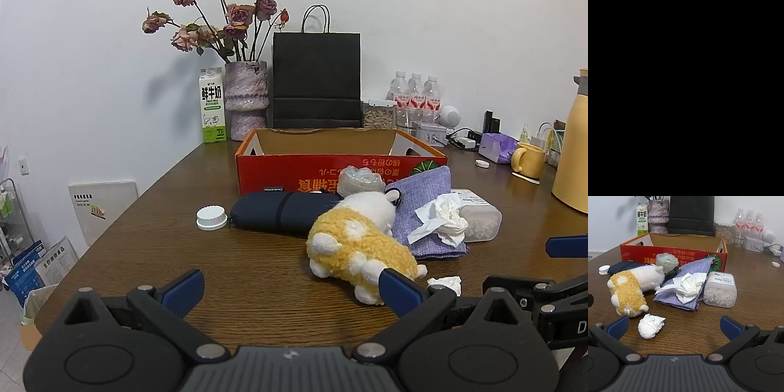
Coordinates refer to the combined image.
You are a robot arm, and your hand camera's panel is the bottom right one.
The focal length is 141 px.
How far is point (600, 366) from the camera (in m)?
0.046
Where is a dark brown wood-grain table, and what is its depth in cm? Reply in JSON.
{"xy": [759, 307], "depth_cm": 27.4}
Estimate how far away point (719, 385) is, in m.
0.040
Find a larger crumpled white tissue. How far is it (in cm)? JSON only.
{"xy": [690, 284], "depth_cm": 26.6}
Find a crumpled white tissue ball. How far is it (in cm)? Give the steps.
Pixel: (650, 326)
Edge pixels: (638, 323), (660, 329)
Size in the image = sqrt((660 - 638)^2 + (329 - 323)^2) = 23 px
Actual size ≈ 3.5 cm
Distance = focal length * actual size / size in the image = 141 * 3.5 / 23 = 21.5 cm
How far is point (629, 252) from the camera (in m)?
0.430
